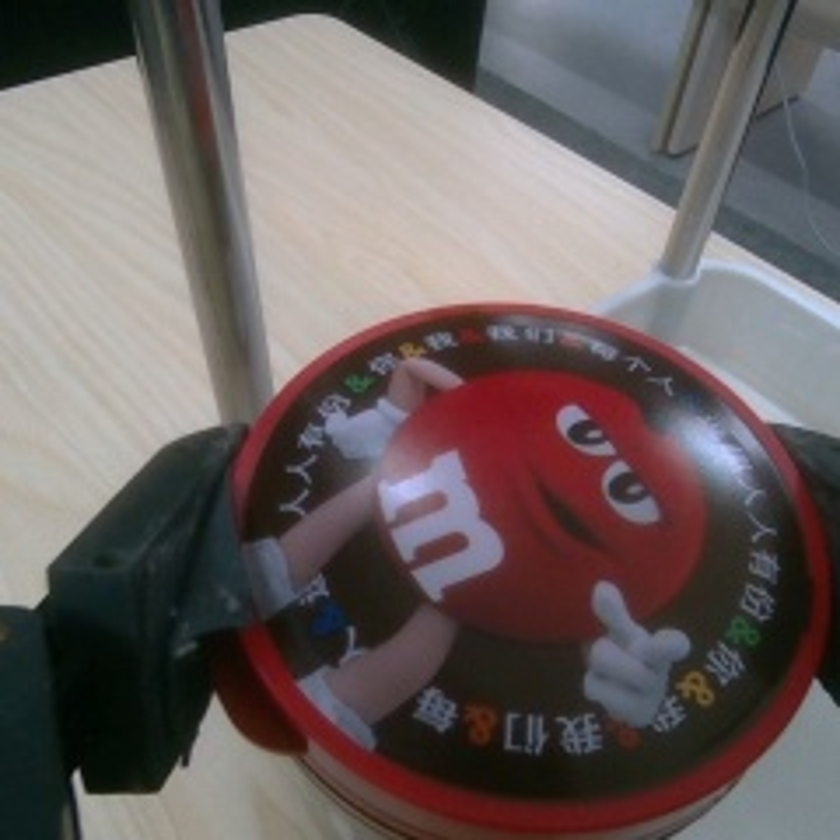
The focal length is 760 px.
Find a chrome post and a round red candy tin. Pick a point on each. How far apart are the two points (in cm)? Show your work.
Chrome post: pixel (197, 201), depth ≈ 11.7 cm
Round red candy tin: pixel (530, 568), depth ≈ 7.6 cm
Difference in the image plane ≈ 6.7 cm
Depth difference = 11.7 - 7.6 = 4.1 cm
Straight-line distance = sqrt(difference in the image plane^2 + depth difference^2) = sqrt(6.7^2 + 4.1^2) = 7.9 cm
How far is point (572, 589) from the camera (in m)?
0.076
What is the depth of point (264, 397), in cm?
15.0
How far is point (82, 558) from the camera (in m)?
0.066
